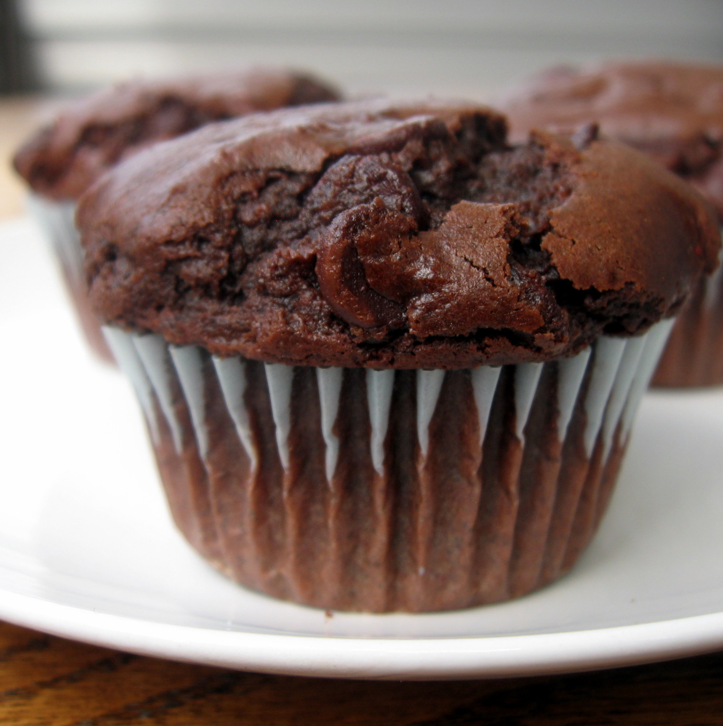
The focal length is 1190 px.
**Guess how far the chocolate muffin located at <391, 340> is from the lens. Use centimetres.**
14 centimetres

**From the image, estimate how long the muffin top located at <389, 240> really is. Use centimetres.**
8 centimetres

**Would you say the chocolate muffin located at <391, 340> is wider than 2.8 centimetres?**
yes

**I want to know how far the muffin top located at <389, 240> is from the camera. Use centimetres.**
13 centimetres

